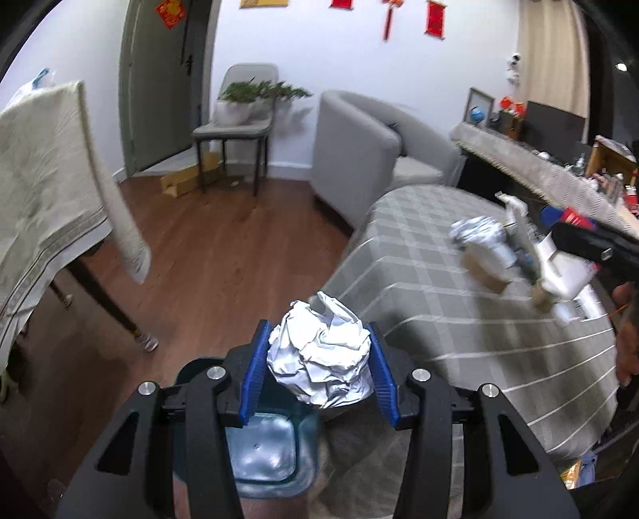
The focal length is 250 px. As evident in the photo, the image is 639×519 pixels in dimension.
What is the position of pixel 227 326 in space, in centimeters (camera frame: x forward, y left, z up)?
(73.0, 28.7, -19.8)

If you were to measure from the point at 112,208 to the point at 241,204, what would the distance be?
103.2 cm

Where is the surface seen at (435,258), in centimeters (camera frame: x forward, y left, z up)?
(22.7, -11.8, 0.6)

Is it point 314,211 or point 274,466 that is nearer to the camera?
point 274,466

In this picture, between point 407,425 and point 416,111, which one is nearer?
point 407,425

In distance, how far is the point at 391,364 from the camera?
0.272 ft

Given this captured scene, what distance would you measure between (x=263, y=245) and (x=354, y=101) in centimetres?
99.5

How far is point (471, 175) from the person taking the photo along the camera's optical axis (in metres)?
1.352

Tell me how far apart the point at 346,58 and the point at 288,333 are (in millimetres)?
1697

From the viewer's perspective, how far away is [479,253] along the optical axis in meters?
0.212

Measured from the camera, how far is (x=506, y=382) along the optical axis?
4.81 inches

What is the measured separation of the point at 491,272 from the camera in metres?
0.192

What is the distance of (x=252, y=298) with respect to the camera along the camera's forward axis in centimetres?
83.4

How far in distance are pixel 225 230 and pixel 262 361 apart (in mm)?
1121

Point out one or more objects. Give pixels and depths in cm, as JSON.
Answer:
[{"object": "bin", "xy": [264, 447], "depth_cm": 45.2}]

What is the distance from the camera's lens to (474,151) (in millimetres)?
1236

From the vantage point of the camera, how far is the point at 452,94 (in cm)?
122.3

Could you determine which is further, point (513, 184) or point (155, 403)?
point (513, 184)
